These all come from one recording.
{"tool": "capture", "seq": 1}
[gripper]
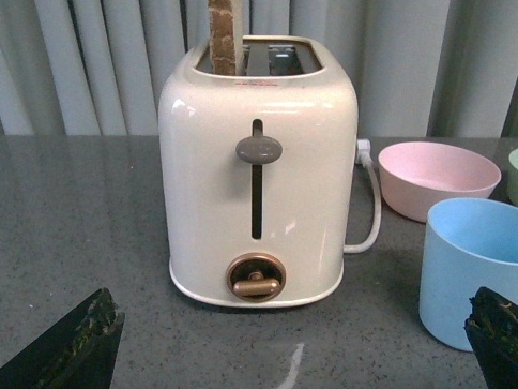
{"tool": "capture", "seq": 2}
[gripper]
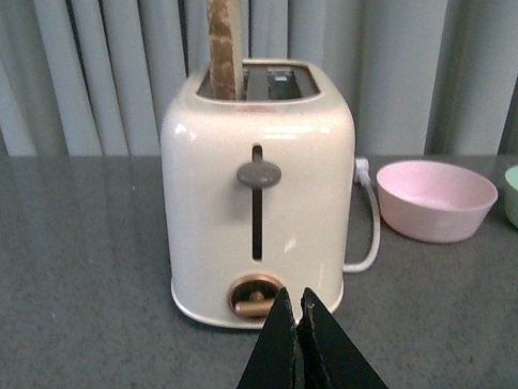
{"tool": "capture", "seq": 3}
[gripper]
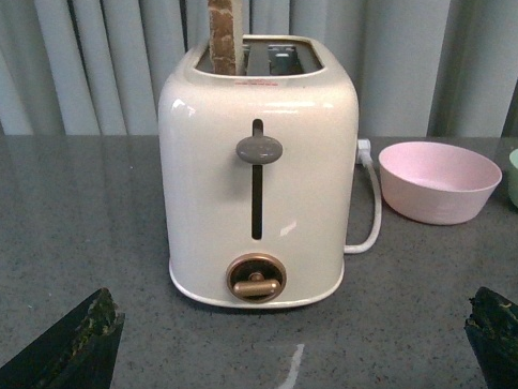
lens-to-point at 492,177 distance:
16.7 in
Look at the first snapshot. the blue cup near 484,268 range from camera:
9.5 in
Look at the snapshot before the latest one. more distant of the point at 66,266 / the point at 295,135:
the point at 66,266
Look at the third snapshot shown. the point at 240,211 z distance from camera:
10.2 in
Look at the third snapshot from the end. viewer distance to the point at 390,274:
13.8 in
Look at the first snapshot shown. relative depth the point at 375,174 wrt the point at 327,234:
9.4 in
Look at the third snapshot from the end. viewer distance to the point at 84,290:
12.9 in
